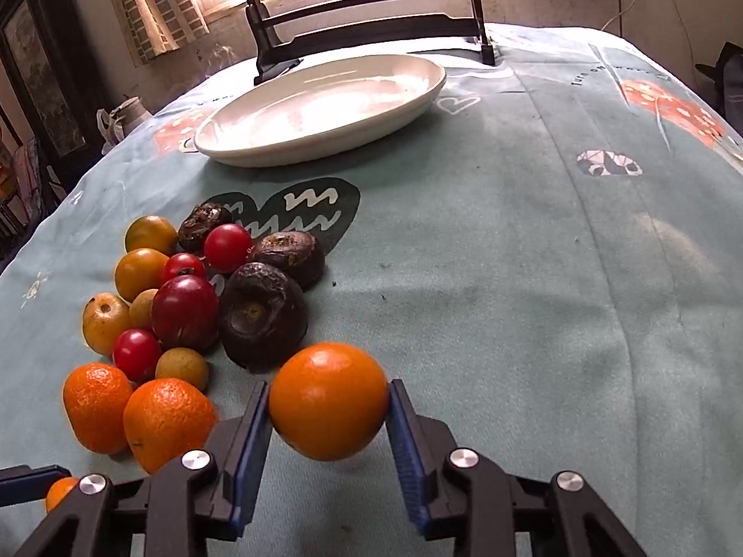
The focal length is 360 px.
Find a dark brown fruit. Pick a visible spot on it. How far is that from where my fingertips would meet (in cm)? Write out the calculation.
Where the fingertips would meet: at (335, 399), depth: about 12.9 cm
Dark brown fruit: at (262, 309), depth: about 15.9 cm
Ahead = object depth - fingertip depth = 15.9 - 12.9 = 3.0 cm
Right of the fingertips: about -3.2 cm
Down from the fingertips: about -3.2 cm
Straight-line distance = sqrt(ahead^2 + right^2 + down^2) = sqrt(3.0^2 + (-3.2)^2 + (-3.2)^2) = 5.4 cm
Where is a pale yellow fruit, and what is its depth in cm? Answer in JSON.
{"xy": [180, 362], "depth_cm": 15.4}
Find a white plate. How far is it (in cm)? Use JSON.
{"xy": [334, 107], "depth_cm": 34.0}
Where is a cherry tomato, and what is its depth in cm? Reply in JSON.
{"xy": [229, 245], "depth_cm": 20.4}
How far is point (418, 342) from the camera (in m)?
0.151
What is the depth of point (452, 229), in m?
0.186
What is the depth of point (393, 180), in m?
0.232
